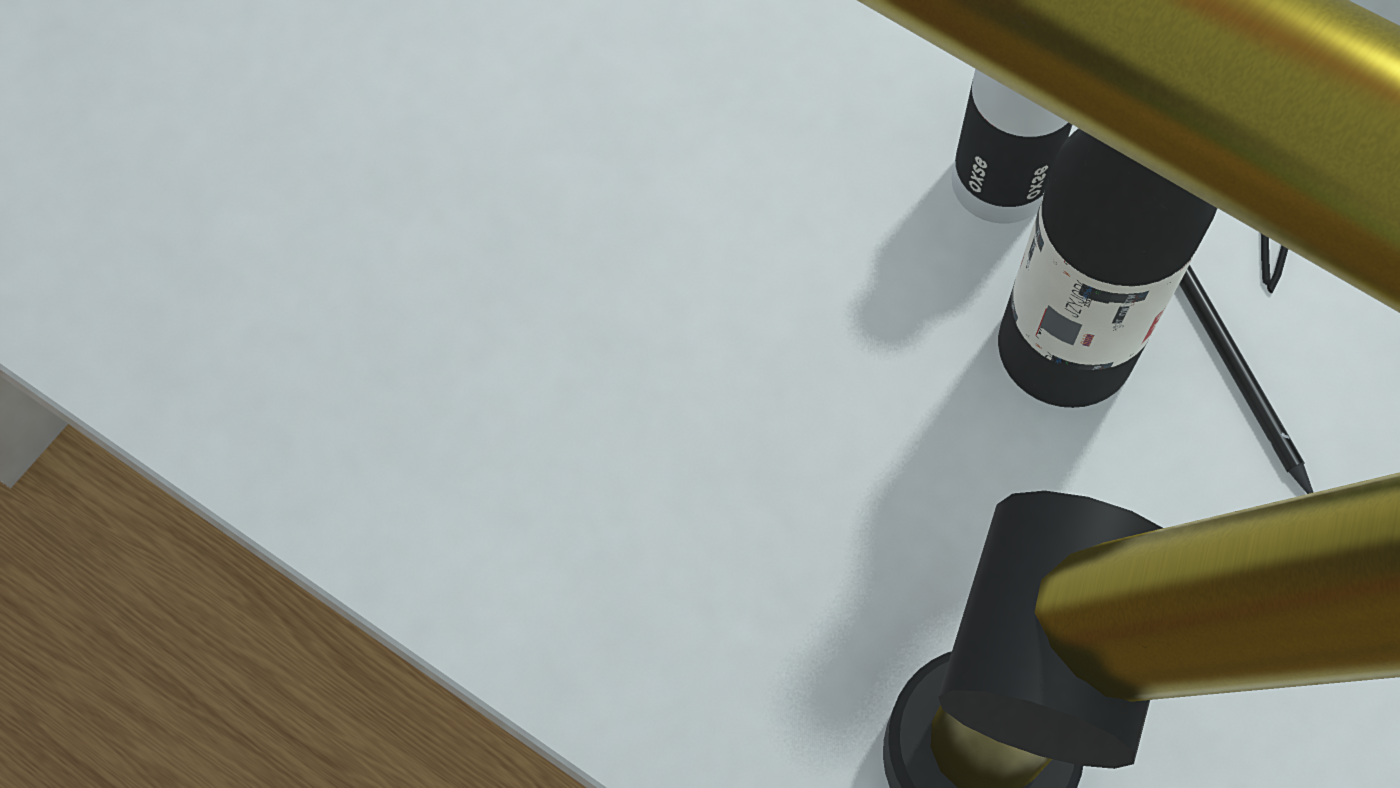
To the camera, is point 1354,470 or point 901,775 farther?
point 1354,470

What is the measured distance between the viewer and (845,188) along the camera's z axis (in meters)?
0.75

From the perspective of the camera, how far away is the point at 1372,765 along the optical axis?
64.0 centimetres

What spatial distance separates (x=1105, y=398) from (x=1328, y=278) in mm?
119

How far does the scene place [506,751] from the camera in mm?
1525

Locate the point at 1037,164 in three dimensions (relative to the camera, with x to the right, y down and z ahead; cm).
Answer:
(14.4, -9.8, 69.4)

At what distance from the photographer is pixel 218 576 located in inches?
63.01

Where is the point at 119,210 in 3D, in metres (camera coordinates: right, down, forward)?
(-0.269, -0.085, 0.754)

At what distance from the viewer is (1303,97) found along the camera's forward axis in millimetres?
279

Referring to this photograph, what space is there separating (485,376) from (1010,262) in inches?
9.44

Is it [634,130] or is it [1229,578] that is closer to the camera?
[1229,578]

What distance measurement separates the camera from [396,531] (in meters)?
0.69

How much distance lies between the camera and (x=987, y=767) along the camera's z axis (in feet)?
1.83

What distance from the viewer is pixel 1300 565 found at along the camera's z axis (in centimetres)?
35.3

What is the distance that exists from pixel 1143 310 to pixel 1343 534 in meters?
0.28

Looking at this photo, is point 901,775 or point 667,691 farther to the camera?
point 667,691

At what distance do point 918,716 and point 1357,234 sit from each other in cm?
37.1
